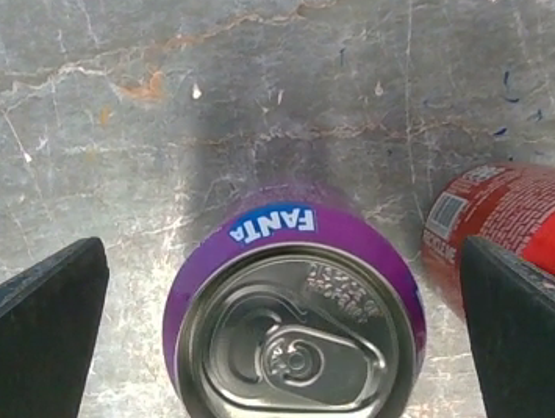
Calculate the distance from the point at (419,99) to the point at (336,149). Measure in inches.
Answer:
1.5 inches
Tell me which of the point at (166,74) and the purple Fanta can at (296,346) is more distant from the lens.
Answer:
the point at (166,74)
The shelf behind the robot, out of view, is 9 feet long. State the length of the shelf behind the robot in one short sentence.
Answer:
The shelf behind the robot is 9 feet long.
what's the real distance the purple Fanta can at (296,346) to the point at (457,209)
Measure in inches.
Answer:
3.8 inches
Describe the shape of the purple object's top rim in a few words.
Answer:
Round, like a circle
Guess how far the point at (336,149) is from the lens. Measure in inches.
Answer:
9.6 inches
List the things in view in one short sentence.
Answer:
A purple Fanta can, a red can and two dark gripper fingers are in view over a worn grey surface.
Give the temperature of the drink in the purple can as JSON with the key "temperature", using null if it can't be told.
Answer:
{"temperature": null}
